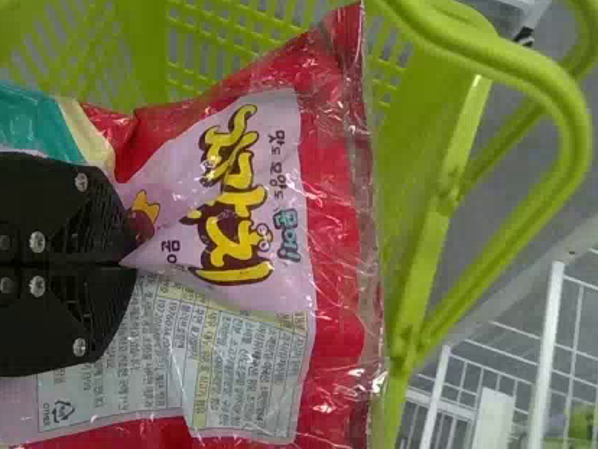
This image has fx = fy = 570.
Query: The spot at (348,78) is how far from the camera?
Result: 19.7 cm
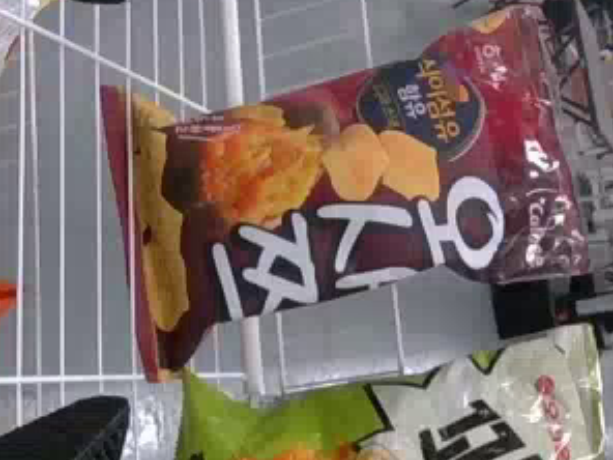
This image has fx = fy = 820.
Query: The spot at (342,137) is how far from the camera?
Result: 41.7 cm
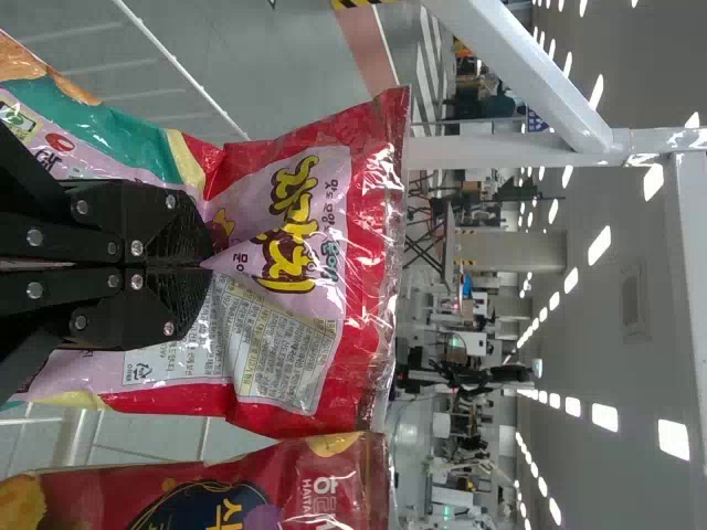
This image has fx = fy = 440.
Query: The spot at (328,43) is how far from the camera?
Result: 323.5 cm
